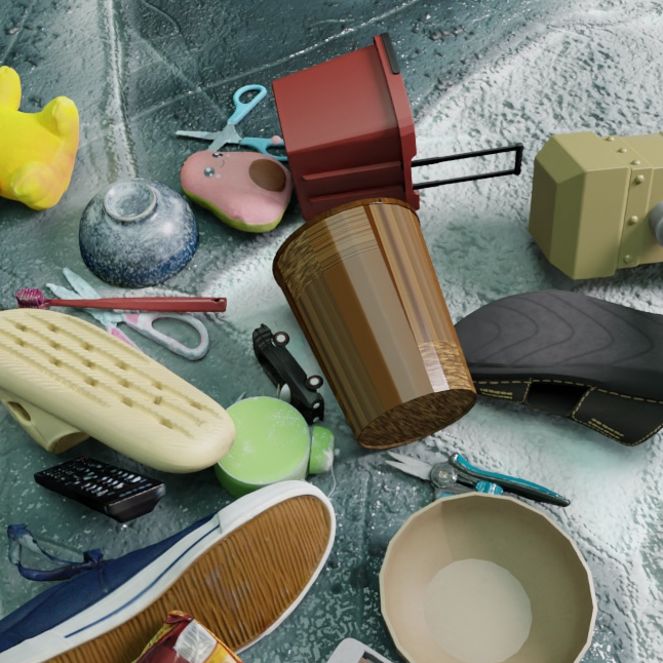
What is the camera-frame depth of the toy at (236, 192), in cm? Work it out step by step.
Edges: (181, 187), (293, 187)
Real span across the view ~ 10.6 cm
Span in pixels = 293 - 181 = 112 px
Focal length ~ 940 px
Depth = focal length * real span / span in pixels = 940 * 10.6 / 112 = 89.0 cm
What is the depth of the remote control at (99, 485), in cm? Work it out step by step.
Edges: (38, 471), (154, 508)
Real span across the view ~ 9.1 cm
Span in pixels = sqrt((154 - 38)**2 + (508 - 471)**2) = 122 px
Depth = focal length * real span / span in pixels = 940 * 9.1 / 122 = 70.1 cm
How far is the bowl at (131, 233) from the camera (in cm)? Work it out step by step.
Edges: (78, 233), (198, 233)
Real span across the view ~ 11.1 cm
Span in pixels = 198 - 78 = 120 px
Depth = focal length * real span / span in pixels = 940 * 11.1 / 120 = 87.0 cm
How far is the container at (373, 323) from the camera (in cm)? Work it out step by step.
Edges: (327, 212), (438, 430)
Real span across the view ~ 20.0 cm
Span in pixels = sqrt((438 - 327)**2 + (430 - 212)**2) = 245 px
Depth = focal length * real span / span in pixels = 940 * 20.0 / 245 = 76.7 cm
